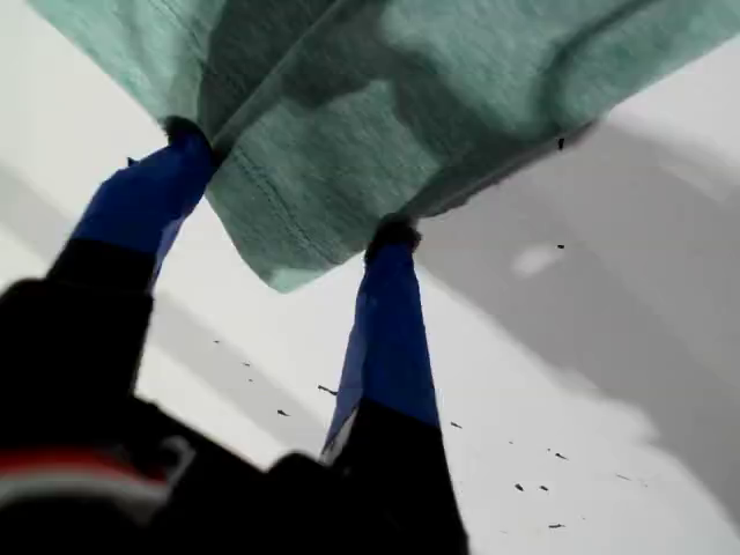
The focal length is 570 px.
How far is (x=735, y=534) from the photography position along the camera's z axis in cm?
19.7

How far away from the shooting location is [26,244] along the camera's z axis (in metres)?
0.216

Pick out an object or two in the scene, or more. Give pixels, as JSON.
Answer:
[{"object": "tshirt", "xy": [439, 104]}]

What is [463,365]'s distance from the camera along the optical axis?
18.3 centimetres

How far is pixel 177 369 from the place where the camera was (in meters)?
0.238
